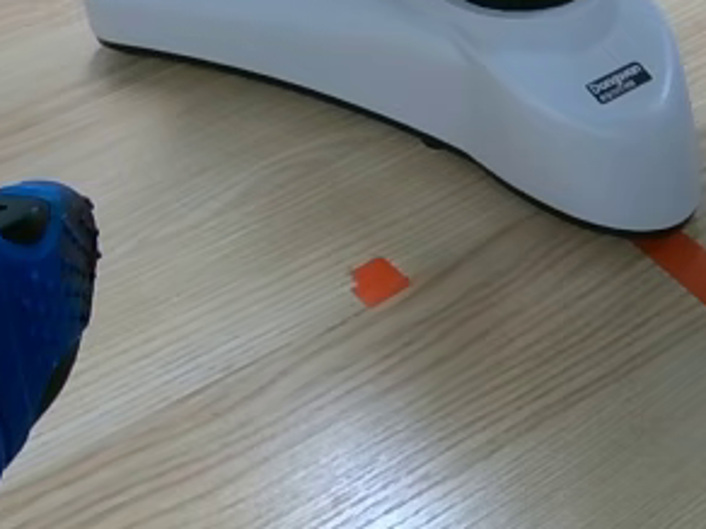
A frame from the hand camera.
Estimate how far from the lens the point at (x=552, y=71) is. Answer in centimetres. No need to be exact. 34
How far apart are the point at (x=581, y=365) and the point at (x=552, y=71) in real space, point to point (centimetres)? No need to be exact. 11
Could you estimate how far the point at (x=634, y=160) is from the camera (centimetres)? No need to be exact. 34
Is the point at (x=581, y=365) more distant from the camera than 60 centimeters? no
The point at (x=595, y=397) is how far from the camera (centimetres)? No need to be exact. 32
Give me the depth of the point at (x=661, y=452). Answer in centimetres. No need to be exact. 31
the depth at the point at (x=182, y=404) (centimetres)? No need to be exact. 33
